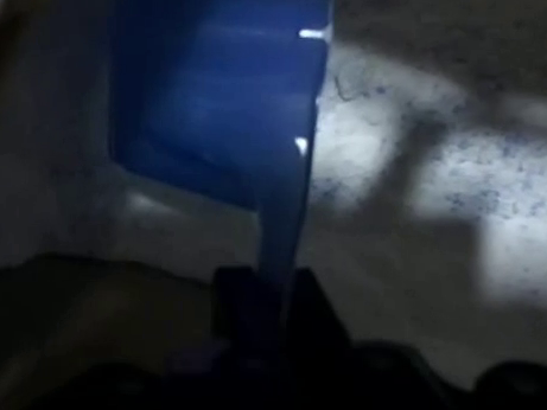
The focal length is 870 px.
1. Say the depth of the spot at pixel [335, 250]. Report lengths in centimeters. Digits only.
32.1
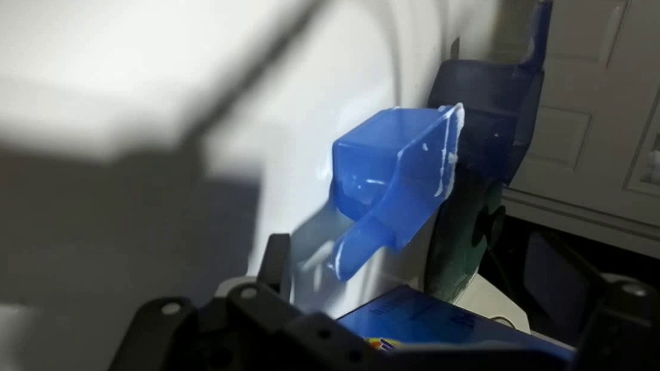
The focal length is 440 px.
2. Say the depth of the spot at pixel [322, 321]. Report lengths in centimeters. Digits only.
9.5
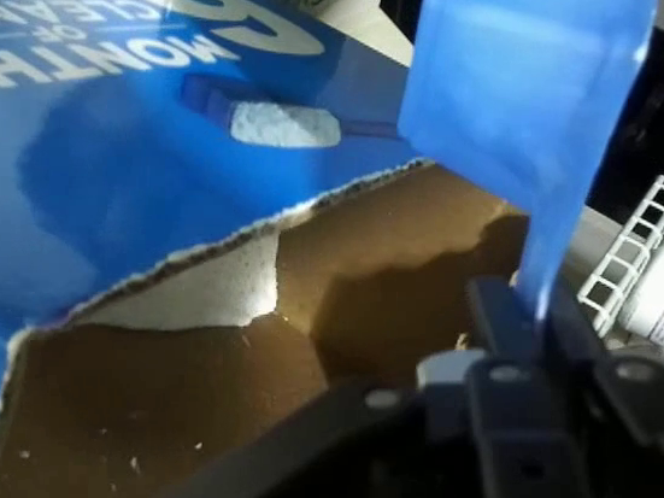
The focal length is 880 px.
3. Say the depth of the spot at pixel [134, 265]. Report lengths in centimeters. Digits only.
17.8
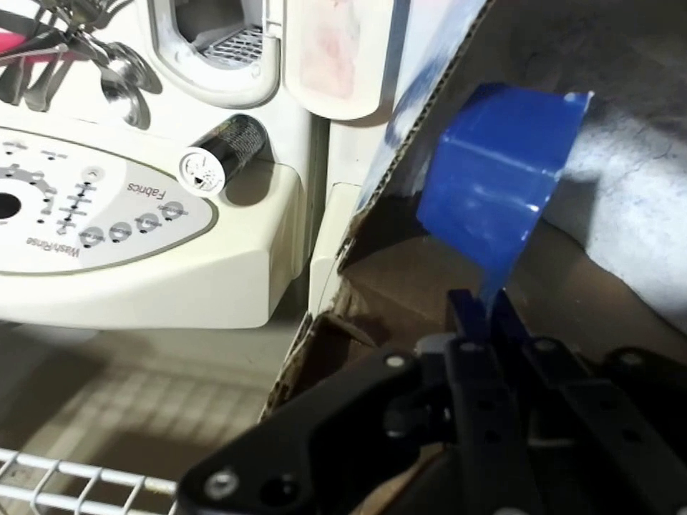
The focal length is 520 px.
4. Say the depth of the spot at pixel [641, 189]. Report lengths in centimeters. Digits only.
36.0
